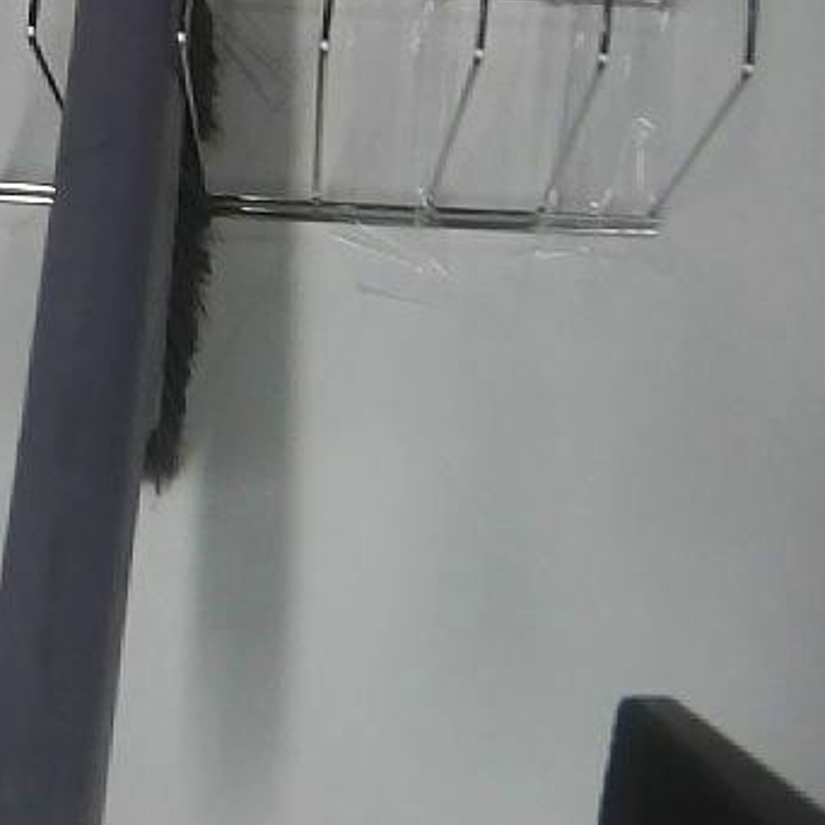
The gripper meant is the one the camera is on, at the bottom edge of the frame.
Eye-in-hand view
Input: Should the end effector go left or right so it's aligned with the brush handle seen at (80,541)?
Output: left
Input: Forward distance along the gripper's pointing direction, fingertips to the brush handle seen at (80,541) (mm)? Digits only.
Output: 146
